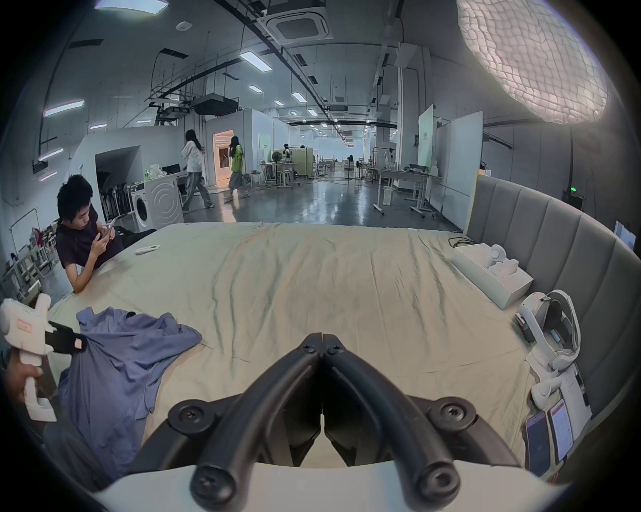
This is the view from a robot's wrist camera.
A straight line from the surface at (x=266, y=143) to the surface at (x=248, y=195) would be 3.24 m long.
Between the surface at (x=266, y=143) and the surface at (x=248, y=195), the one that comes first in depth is the surface at (x=248, y=195).
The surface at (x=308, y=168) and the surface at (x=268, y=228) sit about 6.15 m from each other.
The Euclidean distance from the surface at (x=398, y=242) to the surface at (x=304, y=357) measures 0.79 m.
